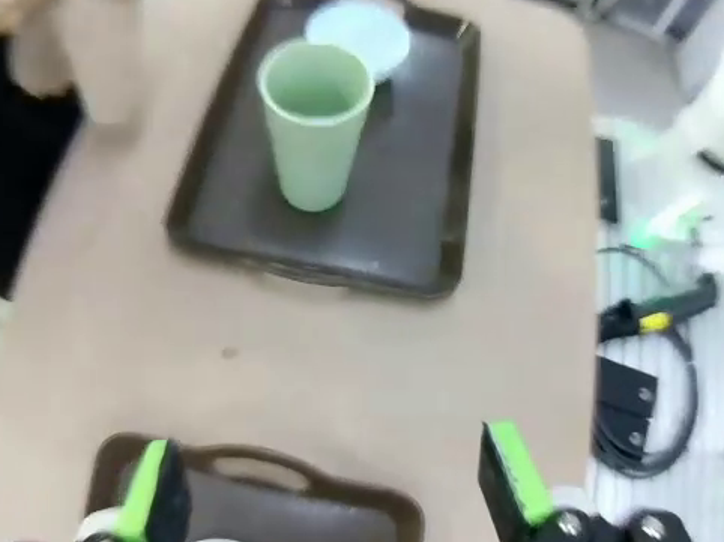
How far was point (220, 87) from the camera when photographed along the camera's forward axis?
563mm

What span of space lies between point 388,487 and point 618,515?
0.37 m

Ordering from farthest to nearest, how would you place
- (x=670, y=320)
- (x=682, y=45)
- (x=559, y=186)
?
1. (x=682, y=45)
2. (x=670, y=320)
3. (x=559, y=186)

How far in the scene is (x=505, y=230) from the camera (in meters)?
0.56

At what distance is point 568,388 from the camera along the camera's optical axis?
507 mm

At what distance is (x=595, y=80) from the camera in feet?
6.24

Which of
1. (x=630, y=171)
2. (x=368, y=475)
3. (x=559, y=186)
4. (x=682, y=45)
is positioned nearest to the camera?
(x=368, y=475)

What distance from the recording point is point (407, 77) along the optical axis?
628mm

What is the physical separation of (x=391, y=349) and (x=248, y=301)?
0.464ft

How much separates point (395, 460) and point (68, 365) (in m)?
0.32

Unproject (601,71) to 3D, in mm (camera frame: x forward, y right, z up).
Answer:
(1929, 948, 800)

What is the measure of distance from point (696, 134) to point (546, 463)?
0.48 metres

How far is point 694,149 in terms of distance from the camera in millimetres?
628

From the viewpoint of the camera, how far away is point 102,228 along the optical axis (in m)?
0.52

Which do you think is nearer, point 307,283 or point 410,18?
point 307,283

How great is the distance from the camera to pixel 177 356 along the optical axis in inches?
18.80

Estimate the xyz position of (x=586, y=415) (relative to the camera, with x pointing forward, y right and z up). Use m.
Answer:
(0.498, 0.223, -0.143)

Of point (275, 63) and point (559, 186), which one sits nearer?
point (275, 63)

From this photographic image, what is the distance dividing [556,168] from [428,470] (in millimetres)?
372

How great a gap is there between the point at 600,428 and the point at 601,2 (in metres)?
1.98

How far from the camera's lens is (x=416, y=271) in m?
0.54

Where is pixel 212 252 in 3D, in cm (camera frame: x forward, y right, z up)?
(51.4, -14.5, 1.8)
